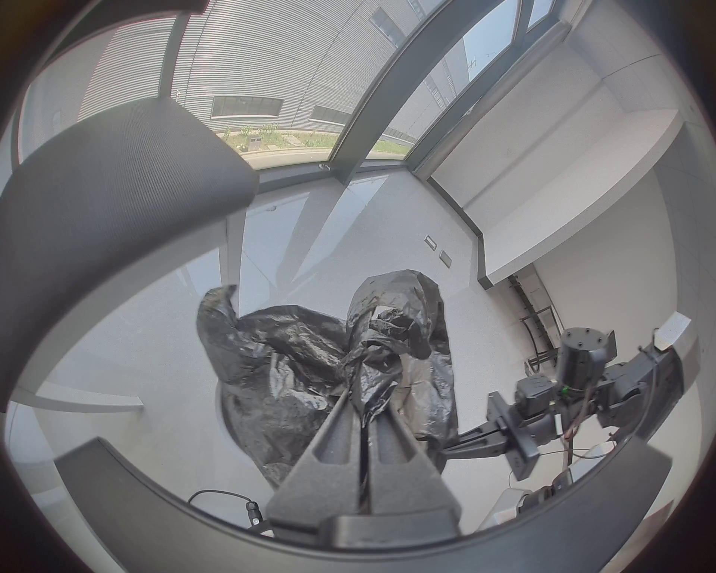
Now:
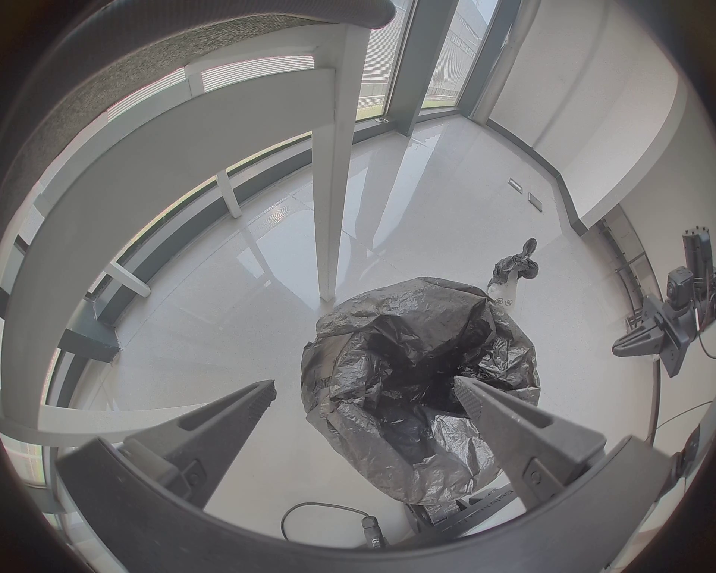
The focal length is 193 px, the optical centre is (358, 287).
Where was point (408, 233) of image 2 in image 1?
[315, 277]
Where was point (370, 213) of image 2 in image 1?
[286, 256]
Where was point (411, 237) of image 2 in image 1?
[316, 281]
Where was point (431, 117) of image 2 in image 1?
[376, 168]
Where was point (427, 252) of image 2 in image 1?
[327, 296]
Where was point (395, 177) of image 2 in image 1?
[320, 224]
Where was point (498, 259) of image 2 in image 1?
[391, 307]
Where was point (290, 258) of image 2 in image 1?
[211, 285]
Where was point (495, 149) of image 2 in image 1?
[426, 206]
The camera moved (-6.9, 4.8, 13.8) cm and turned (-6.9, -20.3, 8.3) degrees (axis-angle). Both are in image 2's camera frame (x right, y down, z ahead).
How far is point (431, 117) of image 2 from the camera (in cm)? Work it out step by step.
Match in image 1: (376, 168)
Lens distortion: too large to triangulate
Depth ~ 112.0 cm
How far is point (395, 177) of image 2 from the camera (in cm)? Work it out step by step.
Match in image 1: (320, 224)
Lens distortion: too large to triangulate
Depth ~ 67.6 cm
